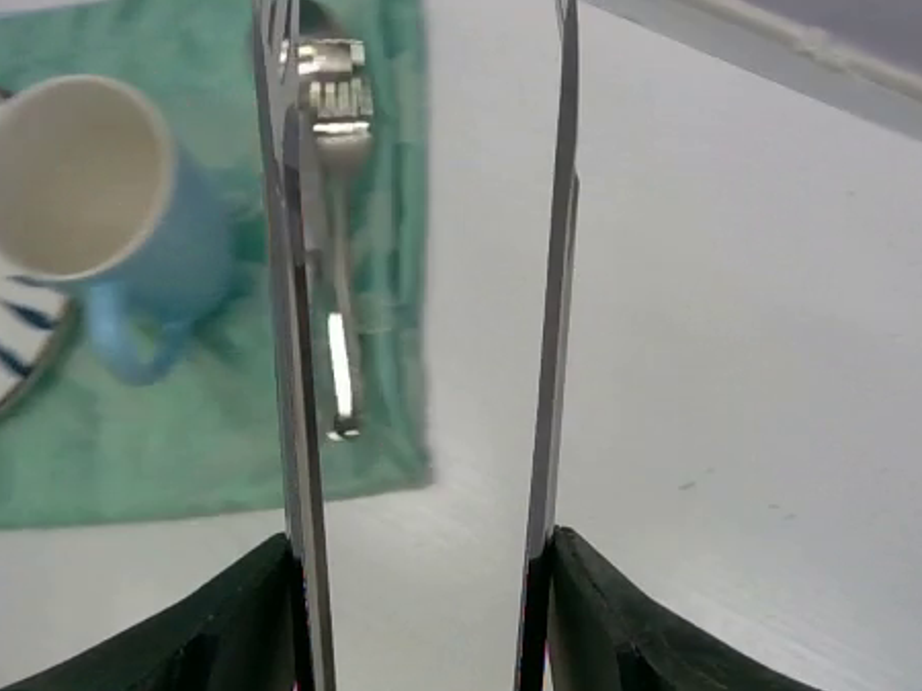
Q: how far is the green cloth located at [91, 450] from the blue mug located at [91, 197] in real life
Answer in centimetres. Reply in plain English.
A: The green cloth located at [91, 450] lies at a distance from the blue mug located at [91, 197] of about 12.4 centimetres.
Q: How wide is the blue mug, for grasping purposes in centimetres? Reply in plain English.
A: The blue mug measures 7.1 centimetres across.
Q: Which has the larger distance to the camera, the blue mug or the green cloth? Reply in plain English.
A: Comparing the green cloth and the blue mug, the more distant object is the green cloth.
